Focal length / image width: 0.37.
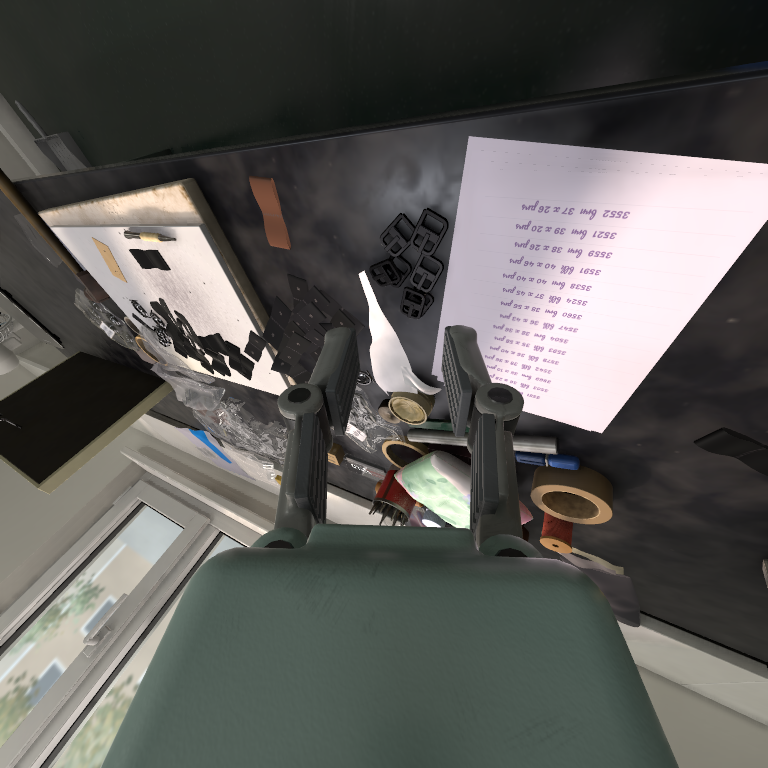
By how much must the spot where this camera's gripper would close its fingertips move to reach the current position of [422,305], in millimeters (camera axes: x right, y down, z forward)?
(27, -62, 140)

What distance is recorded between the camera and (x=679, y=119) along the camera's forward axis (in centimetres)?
14.7

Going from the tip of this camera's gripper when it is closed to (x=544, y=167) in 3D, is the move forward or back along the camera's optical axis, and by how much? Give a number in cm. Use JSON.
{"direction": "forward", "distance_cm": 4.4}

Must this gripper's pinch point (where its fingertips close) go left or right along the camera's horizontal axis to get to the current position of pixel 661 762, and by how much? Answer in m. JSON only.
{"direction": "right", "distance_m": 0.024}

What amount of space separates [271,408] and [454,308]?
461 millimetres

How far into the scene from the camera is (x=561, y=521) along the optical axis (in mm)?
396

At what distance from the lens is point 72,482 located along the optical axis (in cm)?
128.5

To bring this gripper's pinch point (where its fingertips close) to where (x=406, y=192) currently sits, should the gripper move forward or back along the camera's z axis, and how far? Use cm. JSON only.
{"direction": "forward", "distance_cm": 8.7}

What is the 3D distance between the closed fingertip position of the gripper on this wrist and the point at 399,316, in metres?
0.181

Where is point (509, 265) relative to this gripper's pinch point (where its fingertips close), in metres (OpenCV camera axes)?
(0.084, -0.079, 0.090)

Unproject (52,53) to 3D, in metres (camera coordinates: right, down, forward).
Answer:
(-1.218, -1.214, 1.143)

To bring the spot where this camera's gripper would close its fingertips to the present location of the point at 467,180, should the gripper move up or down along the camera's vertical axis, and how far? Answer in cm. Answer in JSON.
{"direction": "up", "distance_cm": 12.4}

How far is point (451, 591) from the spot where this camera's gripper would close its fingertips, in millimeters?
97

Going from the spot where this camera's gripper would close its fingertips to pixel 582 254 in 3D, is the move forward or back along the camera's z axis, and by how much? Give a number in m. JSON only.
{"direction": "forward", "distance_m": 0.066}

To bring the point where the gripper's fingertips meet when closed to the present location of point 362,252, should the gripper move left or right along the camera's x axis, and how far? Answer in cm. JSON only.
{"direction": "left", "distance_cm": 2.6}

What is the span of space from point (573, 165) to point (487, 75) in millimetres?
782

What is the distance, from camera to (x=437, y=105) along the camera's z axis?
77.1cm

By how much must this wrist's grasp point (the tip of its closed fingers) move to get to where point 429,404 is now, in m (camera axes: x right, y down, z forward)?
(0.046, 0.031, 0.223)

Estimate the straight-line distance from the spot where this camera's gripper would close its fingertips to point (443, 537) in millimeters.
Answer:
85

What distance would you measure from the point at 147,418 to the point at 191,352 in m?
0.872
